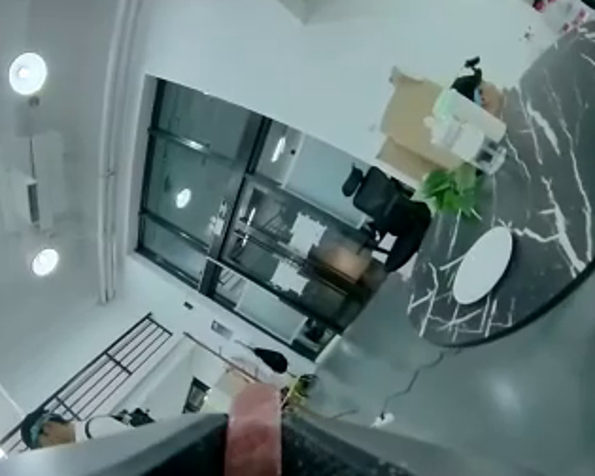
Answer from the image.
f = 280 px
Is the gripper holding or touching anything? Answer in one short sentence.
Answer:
No object can be seen held or touched by the gripper.
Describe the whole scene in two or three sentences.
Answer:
This is a tilted view of a bright indoor space with white walls, ceiling lights and large dark-framed glass panels. On the right is a dark table with white veining, holding a white oval-looking item, some green leaves and other objects, with a black office chair nearby. At the lower left there is a black railing and what looks like a person wearing a cap.
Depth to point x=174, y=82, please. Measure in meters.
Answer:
3.70 metres
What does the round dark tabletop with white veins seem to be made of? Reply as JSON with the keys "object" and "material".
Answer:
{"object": "round dark tabletop", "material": "marble or a marble-look surface"}
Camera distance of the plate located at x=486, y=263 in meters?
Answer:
0.49 metres
